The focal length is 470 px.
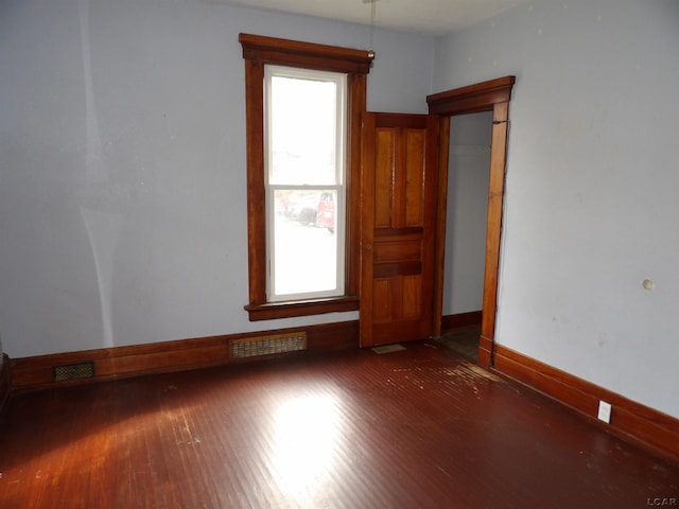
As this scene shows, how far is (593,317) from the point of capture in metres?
3.06

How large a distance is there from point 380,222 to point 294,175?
892mm

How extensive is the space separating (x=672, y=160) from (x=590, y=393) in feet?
5.03

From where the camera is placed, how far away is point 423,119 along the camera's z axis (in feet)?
14.1

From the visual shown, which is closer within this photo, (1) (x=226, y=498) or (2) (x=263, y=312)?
(1) (x=226, y=498)

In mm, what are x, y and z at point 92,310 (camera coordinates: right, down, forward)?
(-1868, 422, 3539)

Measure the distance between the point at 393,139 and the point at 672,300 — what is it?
2.49 m

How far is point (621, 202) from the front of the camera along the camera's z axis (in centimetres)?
285

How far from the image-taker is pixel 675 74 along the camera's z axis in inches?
100

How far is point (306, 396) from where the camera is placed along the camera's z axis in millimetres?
3436

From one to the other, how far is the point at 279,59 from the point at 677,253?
10.2 ft

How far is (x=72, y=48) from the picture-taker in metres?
3.27

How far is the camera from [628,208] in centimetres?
281

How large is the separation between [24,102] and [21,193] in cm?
62

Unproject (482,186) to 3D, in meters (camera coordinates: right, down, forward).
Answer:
(1.50, -0.72, 4.90)

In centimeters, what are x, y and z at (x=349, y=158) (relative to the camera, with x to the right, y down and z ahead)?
(9, -87, 423)

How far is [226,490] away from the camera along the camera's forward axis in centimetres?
237

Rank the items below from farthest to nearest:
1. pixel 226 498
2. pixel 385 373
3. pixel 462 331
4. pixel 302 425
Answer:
pixel 462 331 > pixel 385 373 > pixel 302 425 > pixel 226 498

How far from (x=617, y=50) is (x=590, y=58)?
0.61 feet

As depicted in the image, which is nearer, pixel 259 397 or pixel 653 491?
pixel 653 491

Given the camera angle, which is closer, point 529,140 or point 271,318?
point 529,140

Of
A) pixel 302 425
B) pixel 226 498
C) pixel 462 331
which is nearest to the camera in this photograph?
pixel 226 498

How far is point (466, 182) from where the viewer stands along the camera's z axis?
4828 mm
